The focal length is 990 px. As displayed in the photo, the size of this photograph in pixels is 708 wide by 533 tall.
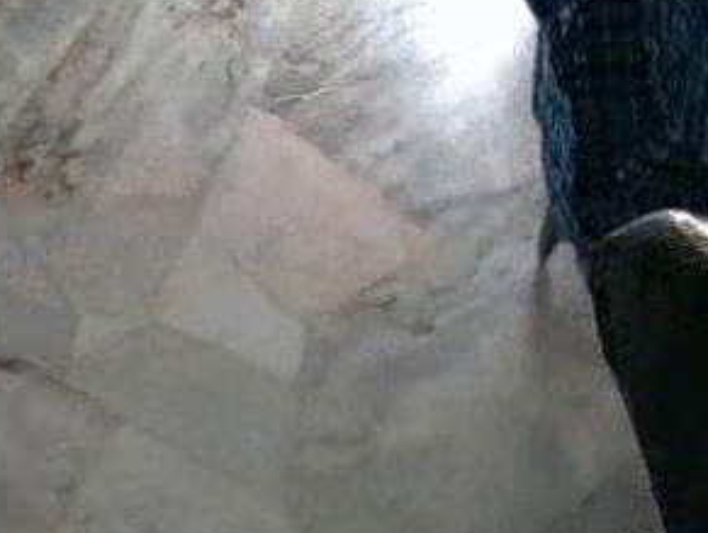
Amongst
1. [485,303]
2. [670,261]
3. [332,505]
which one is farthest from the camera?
[485,303]

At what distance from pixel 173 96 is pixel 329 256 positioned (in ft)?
1.298

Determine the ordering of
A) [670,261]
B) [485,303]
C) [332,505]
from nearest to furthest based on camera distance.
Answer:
[670,261] → [332,505] → [485,303]

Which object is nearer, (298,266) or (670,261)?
(670,261)

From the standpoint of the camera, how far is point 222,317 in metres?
1.094

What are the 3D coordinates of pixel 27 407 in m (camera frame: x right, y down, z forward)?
(-0.332, 0.145, 0.980)

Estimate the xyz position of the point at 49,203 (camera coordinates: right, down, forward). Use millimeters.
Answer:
(-386, -79, 1211)

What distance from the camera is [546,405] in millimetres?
1042

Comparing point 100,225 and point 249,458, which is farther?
point 100,225

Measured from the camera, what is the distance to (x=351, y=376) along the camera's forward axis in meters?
1.049

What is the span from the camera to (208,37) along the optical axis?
1.524 metres

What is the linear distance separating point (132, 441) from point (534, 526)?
1.252 feet

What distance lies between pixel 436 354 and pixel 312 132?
1.360 feet

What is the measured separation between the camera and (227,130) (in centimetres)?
134.8

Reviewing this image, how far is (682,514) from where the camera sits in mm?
93

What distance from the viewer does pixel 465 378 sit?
1.059m

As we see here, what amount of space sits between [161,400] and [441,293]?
1.133ft

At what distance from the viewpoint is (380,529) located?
0.927 meters

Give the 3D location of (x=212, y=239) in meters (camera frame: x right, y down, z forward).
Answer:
(-0.172, -0.032, 1.185)

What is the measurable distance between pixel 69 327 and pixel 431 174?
1.689ft

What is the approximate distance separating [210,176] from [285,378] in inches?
13.70

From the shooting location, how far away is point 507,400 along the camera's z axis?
3.421 feet
